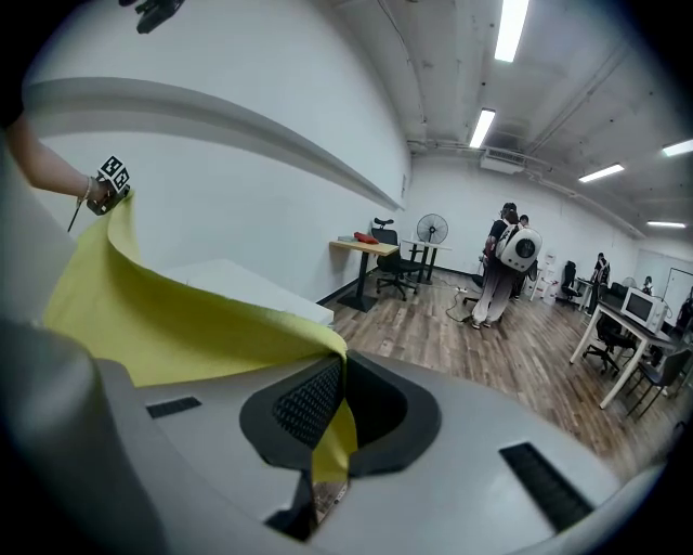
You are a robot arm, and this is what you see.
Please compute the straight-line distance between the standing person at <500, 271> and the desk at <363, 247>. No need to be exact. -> Roughly 5 feet.
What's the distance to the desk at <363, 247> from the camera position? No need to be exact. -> Roughly 5 feet.
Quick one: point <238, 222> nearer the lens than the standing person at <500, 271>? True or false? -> True.
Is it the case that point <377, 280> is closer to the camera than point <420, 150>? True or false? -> True.
